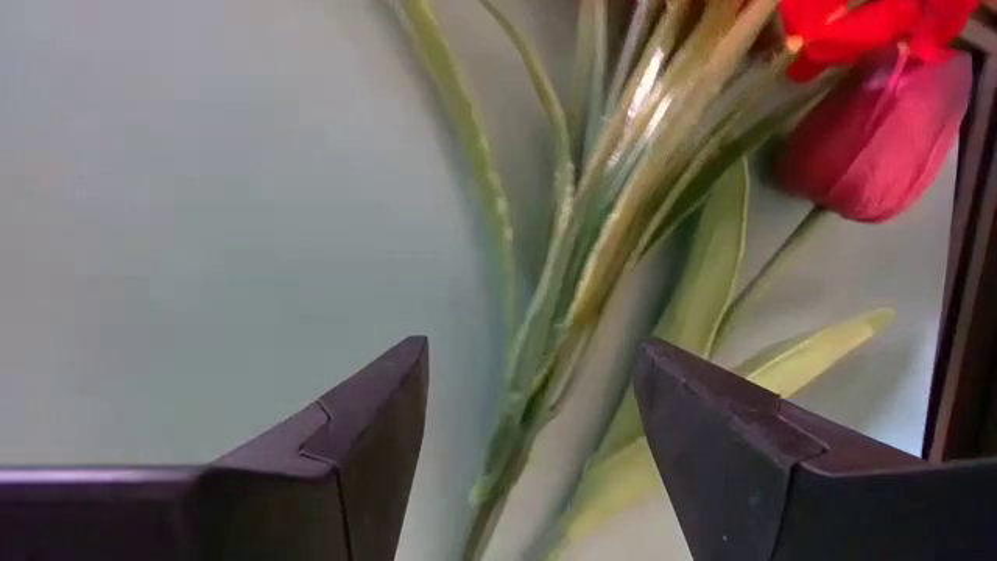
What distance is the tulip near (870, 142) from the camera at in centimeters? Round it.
13

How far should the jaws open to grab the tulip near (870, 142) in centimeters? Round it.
4

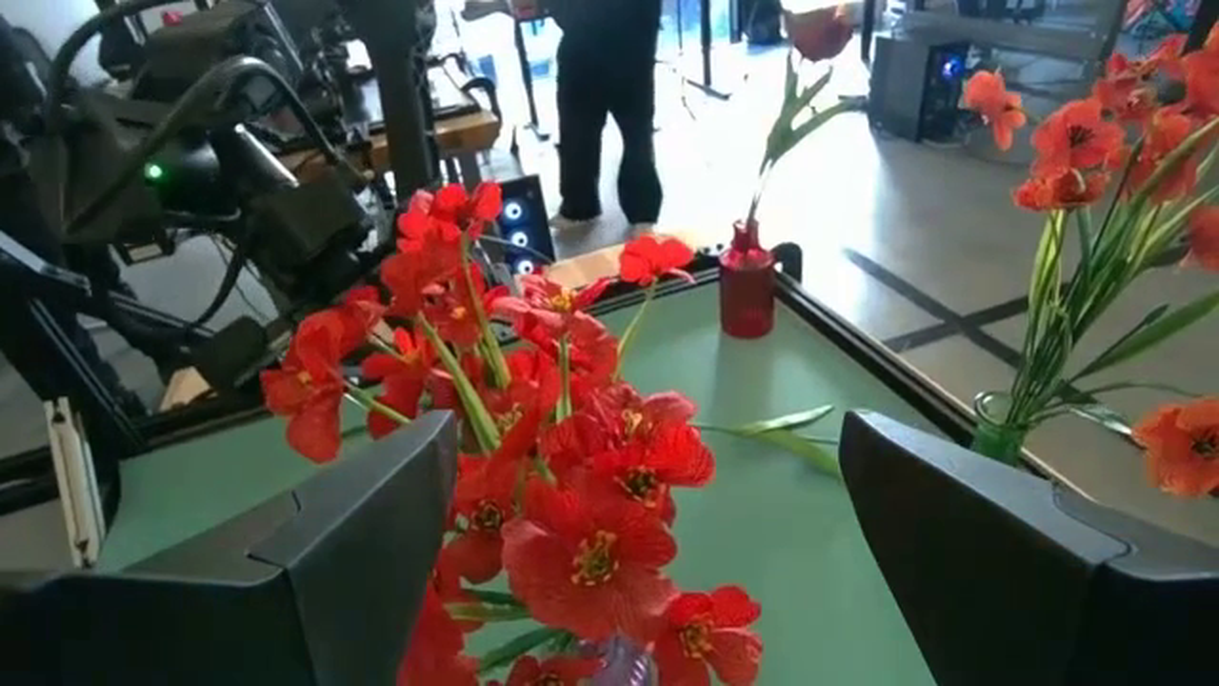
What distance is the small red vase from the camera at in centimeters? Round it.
65

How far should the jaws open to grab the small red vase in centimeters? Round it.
6

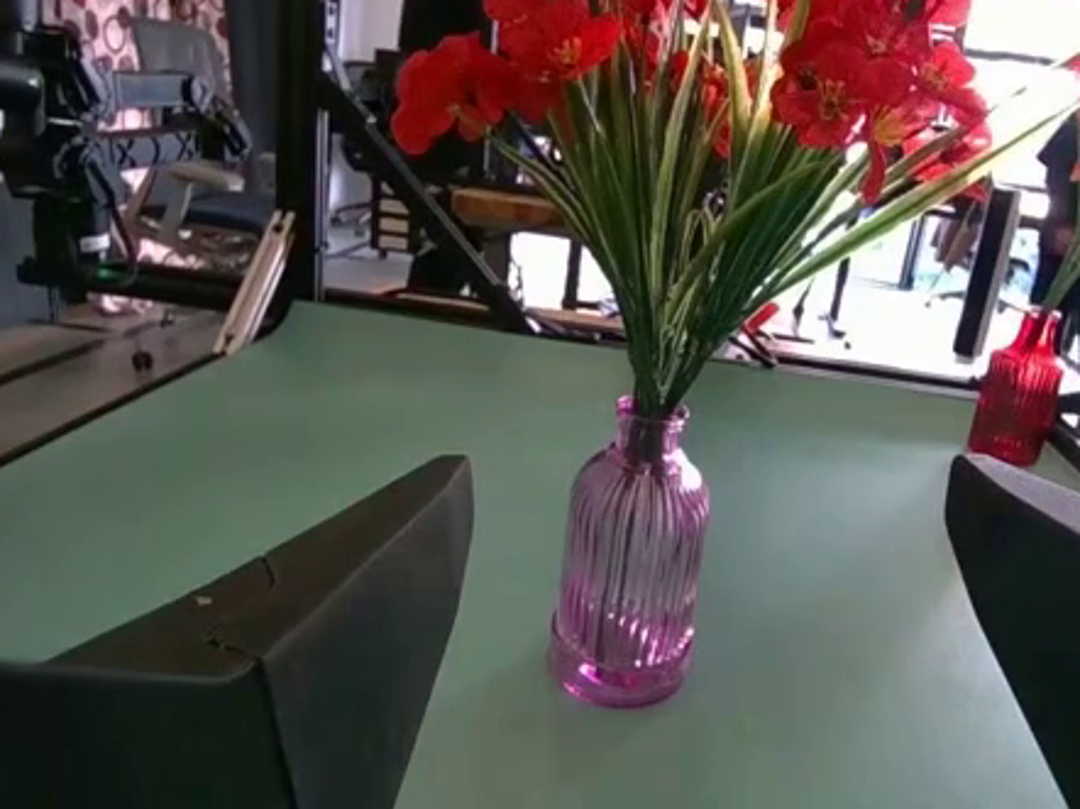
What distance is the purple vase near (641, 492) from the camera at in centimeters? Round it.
32

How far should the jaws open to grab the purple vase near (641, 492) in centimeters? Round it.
6

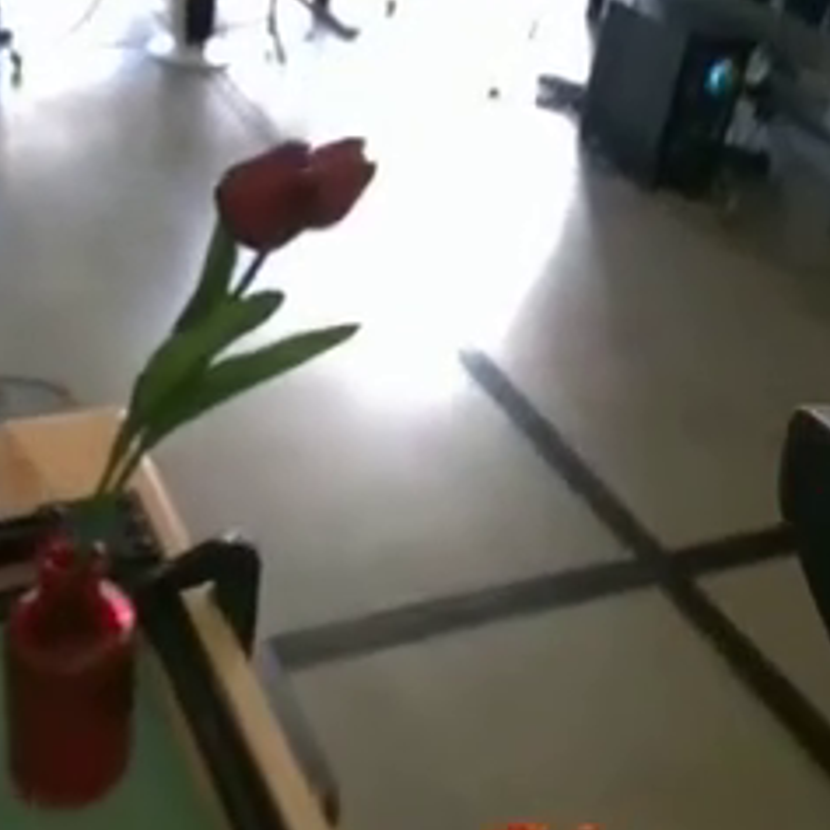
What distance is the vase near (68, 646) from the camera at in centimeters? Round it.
49

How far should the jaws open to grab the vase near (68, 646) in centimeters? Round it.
5

